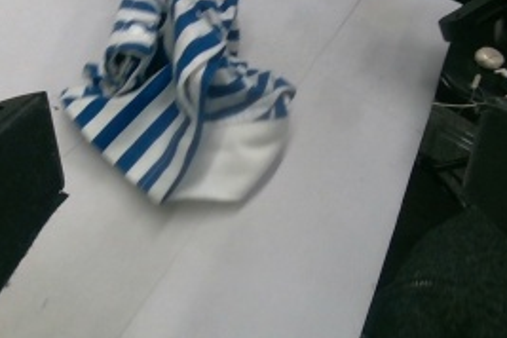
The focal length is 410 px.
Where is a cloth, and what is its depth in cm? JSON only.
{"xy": [181, 112], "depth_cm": 24.4}
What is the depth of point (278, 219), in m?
0.260
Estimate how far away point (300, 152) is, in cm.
29.8
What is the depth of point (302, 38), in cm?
38.5
